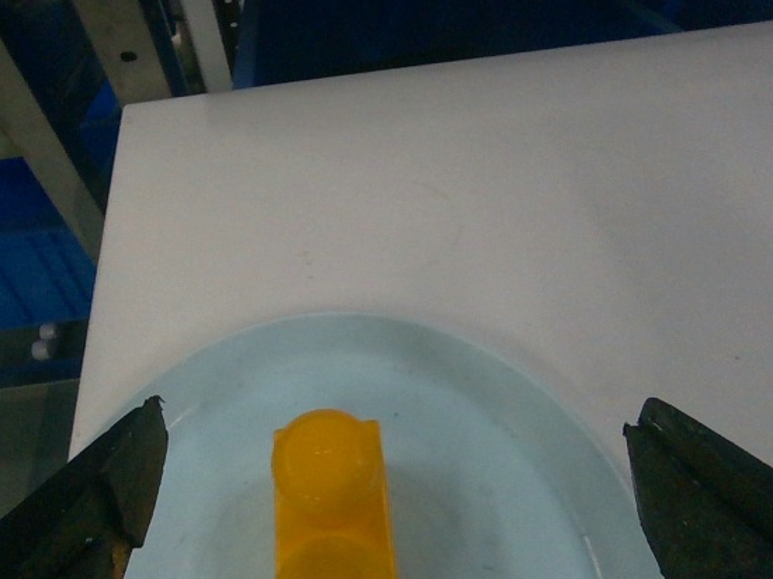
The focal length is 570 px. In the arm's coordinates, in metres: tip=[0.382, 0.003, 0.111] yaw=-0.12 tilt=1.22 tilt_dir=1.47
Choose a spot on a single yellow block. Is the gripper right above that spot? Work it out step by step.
Single yellow block: at (330, 520)
Where the gripper would land: (398, 525)
Offset right in the picture ~ -0.016 m
Offset up in the picture ~ -0.001 m
Picture right, in the arm's axes = (cos(yaw), sin(yaw)) = (cos(-0.12), sin(-0.12)) = (0.993, -0.120)
Picture up, in the arm's axes = (-sin(yaw), cos(yaw)) = (0.120, 0.993)
Move = offset right * picture right + offset up * picture up = -0.016 * (0.993, -0.120) + (-0.001) * (0.120, 0.993) = (-0.016, 0.001) m
New position = tip + move = (0.382, 0.003) + (-0.016, 0.001) = (0.366, 0.004) m
Length of the move = sqrt((-0.016)**2 + 0.001**2) = 0.016 m
Lined up (within 0.02 m)? 0.016 < 0.02, so yes
